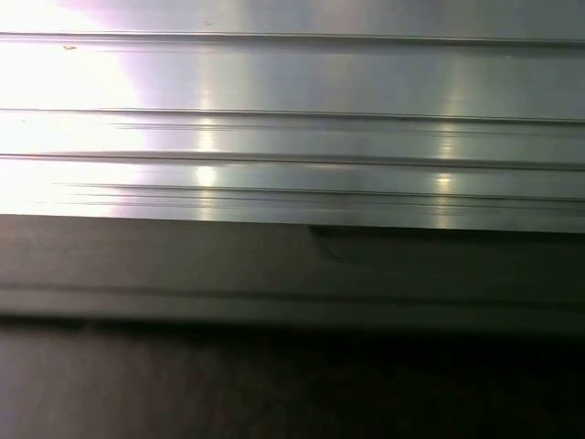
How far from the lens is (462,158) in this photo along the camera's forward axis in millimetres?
214

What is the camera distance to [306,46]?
189mm

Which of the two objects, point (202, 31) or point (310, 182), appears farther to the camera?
point (310, 182)

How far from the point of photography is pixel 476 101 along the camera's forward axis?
0.198m

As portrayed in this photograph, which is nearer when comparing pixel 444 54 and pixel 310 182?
pixel 444 54

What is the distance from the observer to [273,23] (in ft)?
0.607

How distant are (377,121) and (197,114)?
0.103 meters

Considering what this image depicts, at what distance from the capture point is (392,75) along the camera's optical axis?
0.642 ft

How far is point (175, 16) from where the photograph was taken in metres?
0.186

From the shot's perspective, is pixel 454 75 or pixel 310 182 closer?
pixel 454 75

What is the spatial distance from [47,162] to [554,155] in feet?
1.013

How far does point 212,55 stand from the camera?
0.634 feet

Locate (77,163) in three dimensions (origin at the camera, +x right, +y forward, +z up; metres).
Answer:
(-0.133, 0.224, 0.039)

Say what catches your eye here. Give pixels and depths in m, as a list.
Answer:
- ribbed metal table (292,136): 0.211 m

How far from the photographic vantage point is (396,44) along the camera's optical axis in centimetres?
18.8

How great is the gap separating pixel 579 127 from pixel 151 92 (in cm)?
24.3

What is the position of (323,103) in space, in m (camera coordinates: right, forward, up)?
(0.018, 0.202, 0.068)

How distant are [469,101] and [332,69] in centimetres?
7.8
